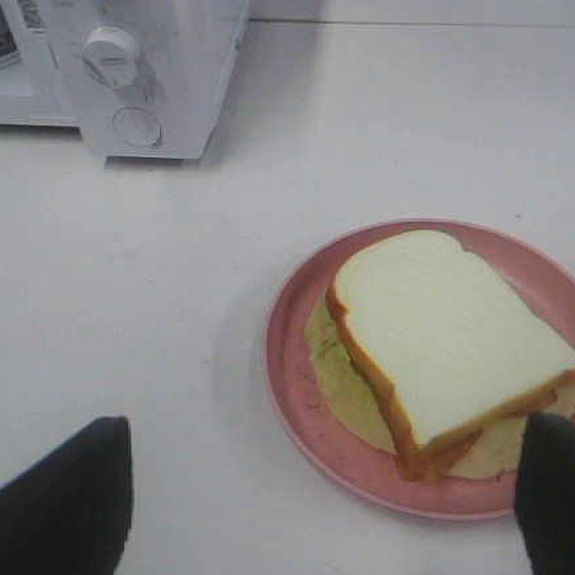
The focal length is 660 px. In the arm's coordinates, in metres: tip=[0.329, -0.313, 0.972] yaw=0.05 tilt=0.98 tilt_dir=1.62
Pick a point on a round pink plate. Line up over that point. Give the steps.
Round pink plate: pixel (300, 383)
Going straight down, the gripper lands: below the image
Error right in the image ≈ -0.008 m
Error up in the image ≈ 0.141 m
Image right, in the arm's axes = (cos(yaw), sin(yaw)) = (cos(0.05), sin(0.05)) = (0.999, 0.050)
Image up, in the arm's axes = (-sin(yaw), cos(yaw)) = (-0.050, 0.999)
Move = error right · image right + error up · image up = -0.008 · (0.999, 0.050) + 0.141 · (-0.050, 0.999) = (-0.015, 0.140) m
New position = tip + move = (0.329, -0.313) + (-0.015, 0.140) = (0.314, -0.173) m
Length of the move = √((-0.015)² + 0.140²) = 0.141 m
Lined up before the move (within 0.02 m)? 0.141 ≥ 0.02, so no
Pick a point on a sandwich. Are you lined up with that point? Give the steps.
Sandwich: pixel (444, 346)
Going straight down, the gripper lands: below the image
Error right in the image ≈ 0.071 m
Error up in the image ≈ 0.141 m
Image right, in the arm's axes = (cos(yaw), sin(yaw)) = (cos(0.05), sin(0.05)) = (0.999, 0.050)
Image up, in the arm's axes = (-sin(yaw), cos(yaw)) = (-0.050, 0.999)
Move = error right · image right + error up · image up = 0.071 · (0.999, 0.050) + 0.141 · (-0.050, 0.999) = (0.064, 0.144) m
New position = tip + move = (0.329, -0.313) + (0.064, 0.144) = (0.393, -0.169) m
Length of the move = √(0.064² + 0.144²) = 0.158 m
Lined up (within 0.02 m)? 0.158 ≥ 0.02, so no
